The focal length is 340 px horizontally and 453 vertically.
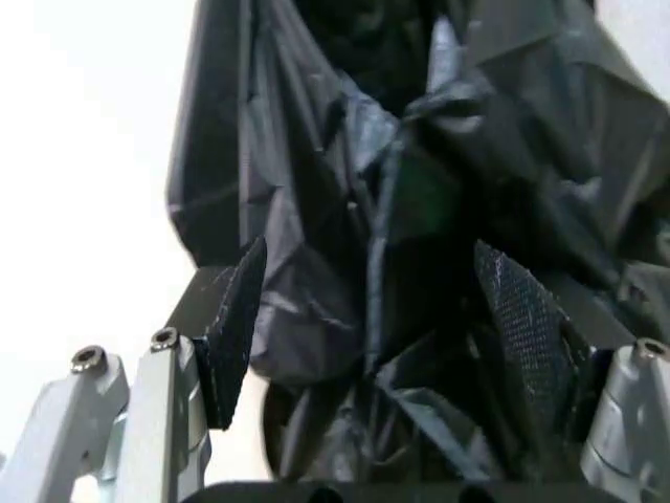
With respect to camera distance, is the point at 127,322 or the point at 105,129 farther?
the point at 127,322

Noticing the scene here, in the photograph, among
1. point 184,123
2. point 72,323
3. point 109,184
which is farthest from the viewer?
point 72,323

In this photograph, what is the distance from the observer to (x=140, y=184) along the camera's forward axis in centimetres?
25.9

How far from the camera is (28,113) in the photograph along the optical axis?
23.3 centimetres

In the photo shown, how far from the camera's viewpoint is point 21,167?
25.0cm

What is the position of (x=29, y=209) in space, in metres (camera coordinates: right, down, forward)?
(-0.239, -0.025, 0.266)

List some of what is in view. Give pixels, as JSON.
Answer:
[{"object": "crinkled garbage bag", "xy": [419, 178]}]

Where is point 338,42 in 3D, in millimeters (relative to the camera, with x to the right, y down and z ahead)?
(4, -88, 191)

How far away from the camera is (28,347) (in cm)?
33.6

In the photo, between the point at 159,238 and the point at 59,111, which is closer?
the point at 59,111

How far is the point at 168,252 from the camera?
0.287 metres

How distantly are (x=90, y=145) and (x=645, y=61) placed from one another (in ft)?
1.269

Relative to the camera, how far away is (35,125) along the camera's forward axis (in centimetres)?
23.7

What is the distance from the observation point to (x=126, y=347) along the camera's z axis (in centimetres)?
33.7

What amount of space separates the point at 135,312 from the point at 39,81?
0.521 ft

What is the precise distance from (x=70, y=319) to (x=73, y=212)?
9.8cm

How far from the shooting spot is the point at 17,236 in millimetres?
277

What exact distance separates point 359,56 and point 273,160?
0.074 m
